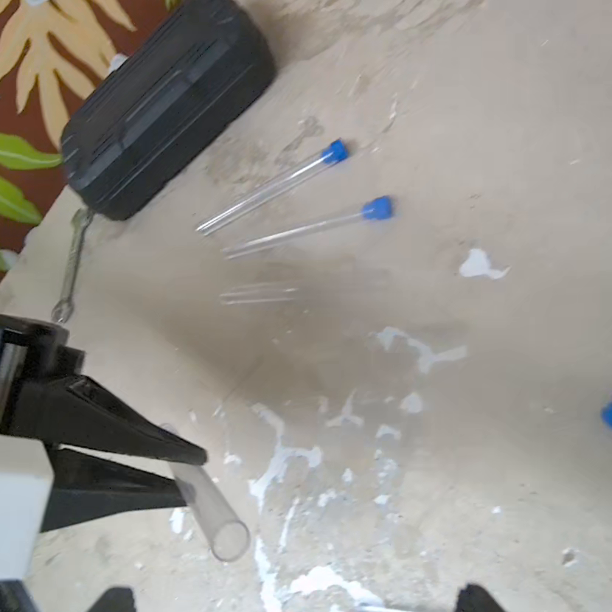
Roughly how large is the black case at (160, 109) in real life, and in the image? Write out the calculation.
Real span ≈ 24.0 cm
Edges: (76, 193), (252, 19)
Apparent span = √((252 - 76)² + (193 - 19)²) = 247 px
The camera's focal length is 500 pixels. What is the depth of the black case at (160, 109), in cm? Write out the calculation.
Depth = focal length × real span / apparent span = 500 × 24.0 / 247 = 48.6 cm
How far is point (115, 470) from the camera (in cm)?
22.5
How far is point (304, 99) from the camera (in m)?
0.492
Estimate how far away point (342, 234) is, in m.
0.400
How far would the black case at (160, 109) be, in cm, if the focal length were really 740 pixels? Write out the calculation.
Depth = focal length × real span / apparent span = 740 × 24.0 / 247 = 71.9 cm
